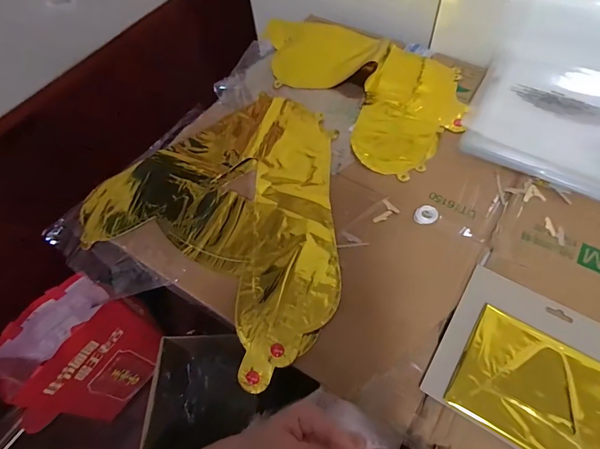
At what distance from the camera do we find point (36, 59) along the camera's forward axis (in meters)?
0.734

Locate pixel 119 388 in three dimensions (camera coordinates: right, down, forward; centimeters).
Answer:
(-51.3, 46.5, 107.5)

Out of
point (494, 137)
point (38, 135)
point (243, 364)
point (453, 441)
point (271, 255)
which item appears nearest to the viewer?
point (453, 441)

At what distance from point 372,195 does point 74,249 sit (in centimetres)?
43.4

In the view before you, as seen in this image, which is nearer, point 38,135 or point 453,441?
point 453,441

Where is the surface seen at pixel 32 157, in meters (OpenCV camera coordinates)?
(-0.580, -0.145, 0.821)

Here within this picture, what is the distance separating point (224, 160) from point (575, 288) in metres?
0.482

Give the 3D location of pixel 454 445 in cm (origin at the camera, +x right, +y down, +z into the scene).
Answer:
(15.3, 22.0, 37.7)

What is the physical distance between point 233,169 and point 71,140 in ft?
1.814

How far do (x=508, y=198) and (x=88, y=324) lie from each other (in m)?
0.875

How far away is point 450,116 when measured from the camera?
1.870 ft

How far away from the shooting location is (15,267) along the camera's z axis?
0.897 m

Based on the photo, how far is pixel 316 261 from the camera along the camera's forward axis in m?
0.470

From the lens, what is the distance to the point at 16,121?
2.413 feet

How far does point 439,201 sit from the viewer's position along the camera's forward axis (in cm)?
50.6

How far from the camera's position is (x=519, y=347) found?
399 mm

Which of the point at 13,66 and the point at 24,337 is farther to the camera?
the point at 24,337

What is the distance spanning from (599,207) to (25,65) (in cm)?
96.5

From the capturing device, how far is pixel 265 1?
89.1 cm

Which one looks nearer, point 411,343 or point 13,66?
point 411,343

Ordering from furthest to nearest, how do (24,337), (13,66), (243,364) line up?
(24,337), (13,66), (243,364)

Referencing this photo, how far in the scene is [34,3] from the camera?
68.5 centimetres

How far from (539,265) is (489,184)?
12.3 centimetres
